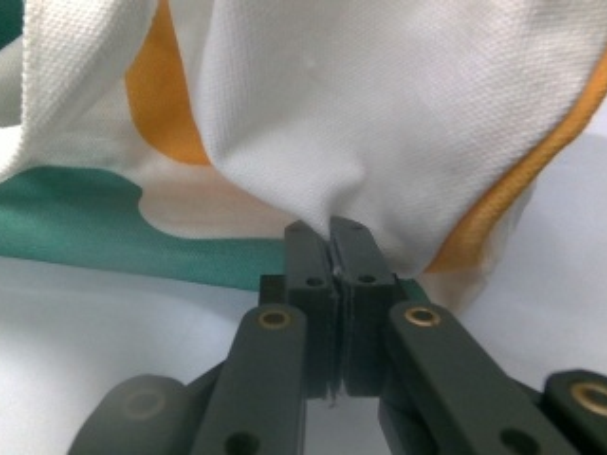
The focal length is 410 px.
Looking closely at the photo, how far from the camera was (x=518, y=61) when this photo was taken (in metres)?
0.076

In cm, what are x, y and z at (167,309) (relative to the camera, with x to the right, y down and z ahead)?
(-4.5, 2.7, 13.5)

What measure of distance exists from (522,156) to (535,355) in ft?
0.247

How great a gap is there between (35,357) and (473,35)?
0.147 metres

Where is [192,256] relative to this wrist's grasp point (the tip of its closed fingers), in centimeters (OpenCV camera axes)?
(-3.8, 0.3, 1.4)

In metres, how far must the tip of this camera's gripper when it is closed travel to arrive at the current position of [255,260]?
0.023

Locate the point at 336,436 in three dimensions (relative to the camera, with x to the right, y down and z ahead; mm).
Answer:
(8, 54, 106)

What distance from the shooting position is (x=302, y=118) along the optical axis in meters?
0.098

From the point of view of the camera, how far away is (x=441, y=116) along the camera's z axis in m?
0.086

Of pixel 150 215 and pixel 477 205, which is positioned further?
pixel 150 215

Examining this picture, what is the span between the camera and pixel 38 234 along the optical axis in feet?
0.432

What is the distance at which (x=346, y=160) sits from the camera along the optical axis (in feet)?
0.329

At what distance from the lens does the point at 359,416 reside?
10.2 centimetres

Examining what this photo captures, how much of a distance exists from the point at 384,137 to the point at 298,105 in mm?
21

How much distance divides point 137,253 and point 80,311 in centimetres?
3.0

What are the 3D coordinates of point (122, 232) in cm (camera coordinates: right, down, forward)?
(-6.0, 0.2, 13.4)

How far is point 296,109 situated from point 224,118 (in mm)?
17

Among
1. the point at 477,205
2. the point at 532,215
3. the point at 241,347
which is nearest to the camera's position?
the point at 241,347

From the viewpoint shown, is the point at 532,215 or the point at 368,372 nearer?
the point at 368,372

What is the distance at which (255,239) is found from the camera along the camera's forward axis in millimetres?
134

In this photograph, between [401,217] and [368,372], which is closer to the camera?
[368,372]

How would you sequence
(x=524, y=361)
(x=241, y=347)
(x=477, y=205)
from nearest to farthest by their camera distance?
(x=241, y=347) < (x=477, y=205) < (x=524, y=361)

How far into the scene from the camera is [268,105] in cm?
9.4

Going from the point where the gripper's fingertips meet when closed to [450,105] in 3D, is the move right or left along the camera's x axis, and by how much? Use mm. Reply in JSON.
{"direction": "right", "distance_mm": 26}

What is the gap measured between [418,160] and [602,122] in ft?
0.496

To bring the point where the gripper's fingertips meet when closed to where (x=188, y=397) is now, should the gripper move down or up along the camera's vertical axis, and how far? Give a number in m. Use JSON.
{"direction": "down", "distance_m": 0.017}

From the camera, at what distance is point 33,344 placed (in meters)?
0.128
